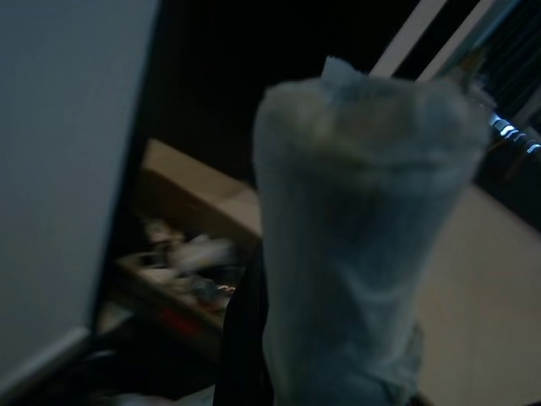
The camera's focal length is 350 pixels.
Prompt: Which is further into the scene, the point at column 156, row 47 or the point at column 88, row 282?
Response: the point at column 88, row 282

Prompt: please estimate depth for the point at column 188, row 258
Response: 786 millimeters

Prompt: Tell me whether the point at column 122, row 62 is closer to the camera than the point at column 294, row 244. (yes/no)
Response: no

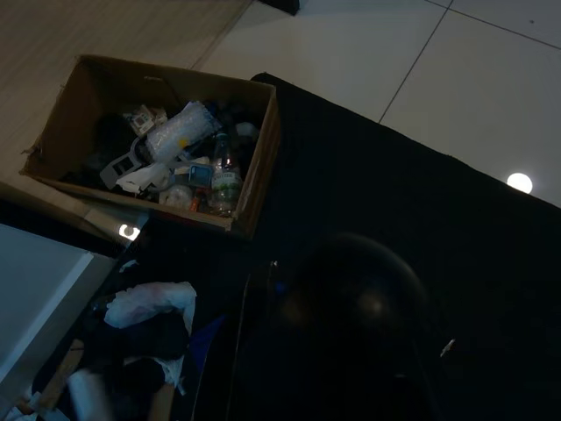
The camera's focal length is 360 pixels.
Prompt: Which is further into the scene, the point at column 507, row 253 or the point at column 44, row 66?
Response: the point at column 44, row 66

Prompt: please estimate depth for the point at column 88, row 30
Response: 899 millimeters

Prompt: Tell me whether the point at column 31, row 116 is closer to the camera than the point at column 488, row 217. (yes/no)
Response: no

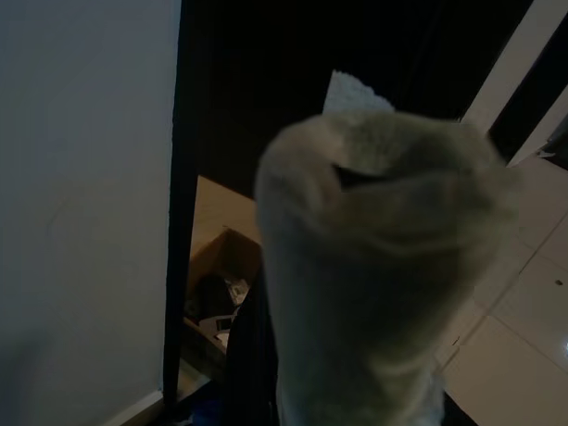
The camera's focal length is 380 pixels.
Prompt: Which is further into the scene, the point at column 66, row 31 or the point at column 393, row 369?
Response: the point at column 66, row 31

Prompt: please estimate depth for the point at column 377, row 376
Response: 71 millimeters

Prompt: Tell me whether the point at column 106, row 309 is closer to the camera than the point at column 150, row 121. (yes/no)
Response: no

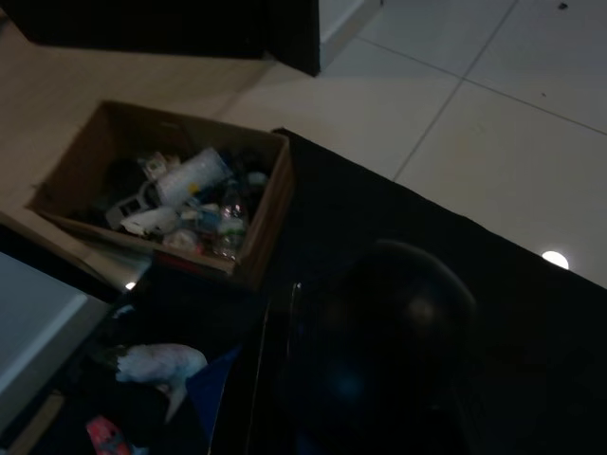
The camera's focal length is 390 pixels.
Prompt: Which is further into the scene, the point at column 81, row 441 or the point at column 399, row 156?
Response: the point at column 399, row 156

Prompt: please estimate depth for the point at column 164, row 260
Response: 680 millimeters

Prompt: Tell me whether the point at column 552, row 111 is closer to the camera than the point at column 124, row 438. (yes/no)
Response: no

